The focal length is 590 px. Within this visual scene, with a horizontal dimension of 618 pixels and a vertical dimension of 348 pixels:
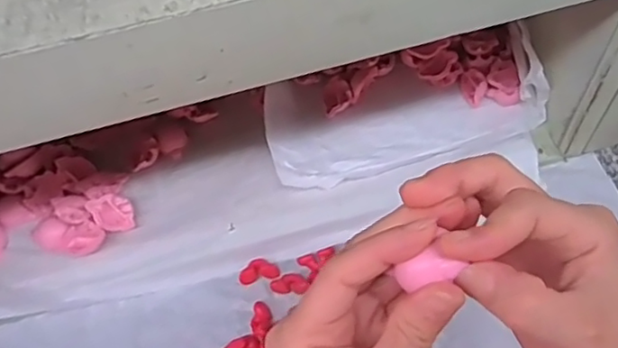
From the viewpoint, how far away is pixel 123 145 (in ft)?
1.75

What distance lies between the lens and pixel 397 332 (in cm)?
22.5

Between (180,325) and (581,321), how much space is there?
35.6 cm

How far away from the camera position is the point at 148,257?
19.78 inches

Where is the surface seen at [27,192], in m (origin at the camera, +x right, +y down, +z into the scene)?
(-0.226, 0.015, 0.532)

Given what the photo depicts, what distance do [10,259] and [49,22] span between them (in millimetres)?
318

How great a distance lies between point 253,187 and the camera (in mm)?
510

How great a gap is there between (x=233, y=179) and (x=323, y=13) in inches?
10.60

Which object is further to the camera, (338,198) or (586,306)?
(338,198)

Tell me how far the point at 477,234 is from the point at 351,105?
1.081 ft

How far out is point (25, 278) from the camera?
1.675 ft

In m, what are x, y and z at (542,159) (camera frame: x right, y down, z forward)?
(0.209, -0.013, 0.504)

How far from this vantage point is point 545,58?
0.47 m

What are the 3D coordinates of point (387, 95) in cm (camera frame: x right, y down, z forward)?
(7.4, -7.2, 53.8)

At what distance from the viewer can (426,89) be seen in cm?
53.6

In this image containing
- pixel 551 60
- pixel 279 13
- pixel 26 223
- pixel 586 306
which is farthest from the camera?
pixel 26 223

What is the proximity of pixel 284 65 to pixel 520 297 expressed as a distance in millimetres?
158

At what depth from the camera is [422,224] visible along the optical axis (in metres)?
0.22

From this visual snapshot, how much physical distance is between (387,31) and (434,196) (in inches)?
3.79

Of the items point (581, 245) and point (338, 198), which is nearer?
point (581, 245)

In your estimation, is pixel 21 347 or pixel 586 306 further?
pixel 21 347

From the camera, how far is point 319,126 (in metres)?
0.53

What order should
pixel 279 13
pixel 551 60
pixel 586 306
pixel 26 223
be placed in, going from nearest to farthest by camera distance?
pixel 586 306 < pixel 279 13 < pixel 551 60 < pixel 26 223
